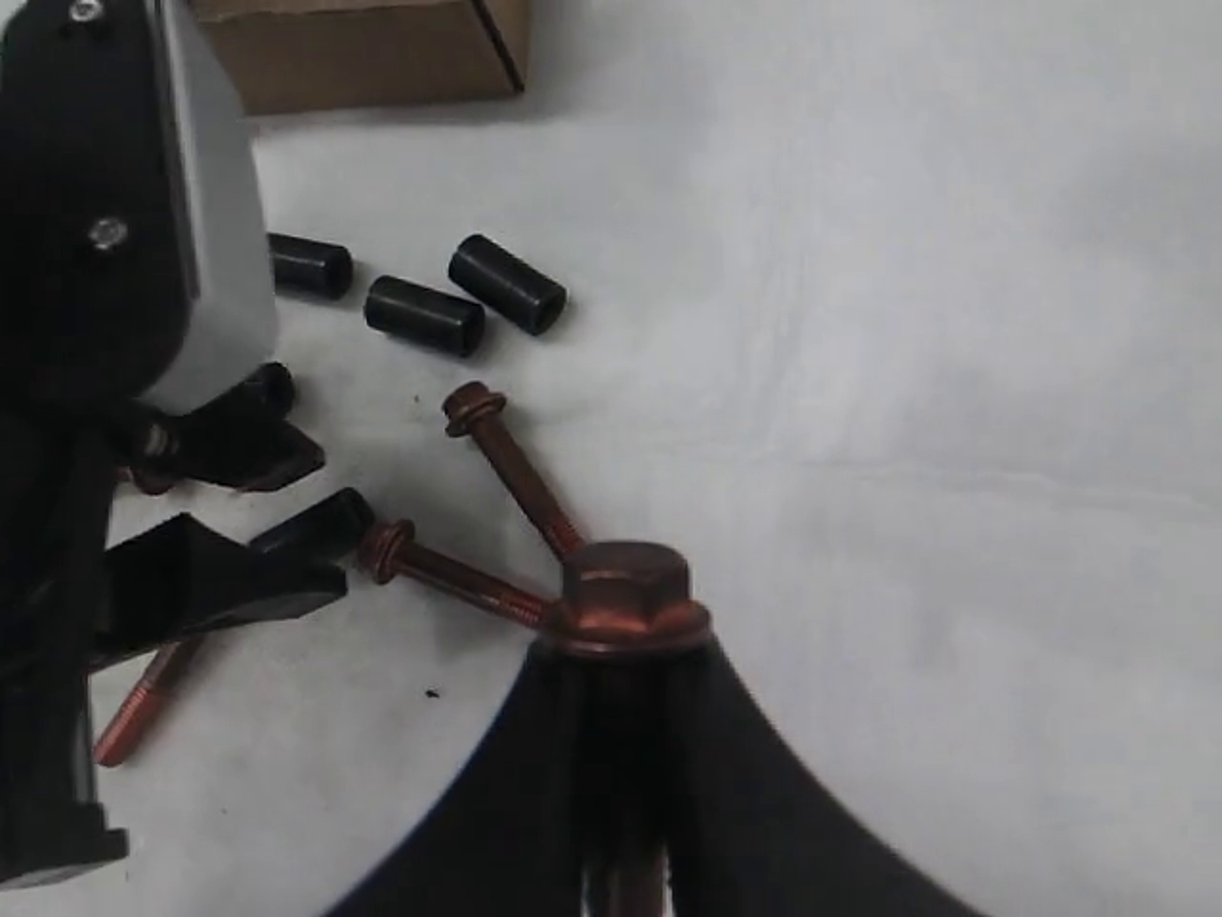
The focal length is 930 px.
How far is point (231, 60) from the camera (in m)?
0.290
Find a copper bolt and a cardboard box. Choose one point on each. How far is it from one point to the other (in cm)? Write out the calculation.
Copper bolt: pixel (472, 409), depth ≈ 27.4 cm
Cardboard box: pixel (298, 56), depth ≈ 29.2 cm
Difference in the image plane ≈ 12.3 cm
Depth difference = 29.2 - 27.4 = 1.8 cm
Straight-line distance = sqrt(difference in the image plane^2 + depth difference^2) = sqrt(12.3^2 + 1.8^2) = 12.4 cm
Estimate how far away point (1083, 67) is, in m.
0.272
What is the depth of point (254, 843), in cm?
27.3
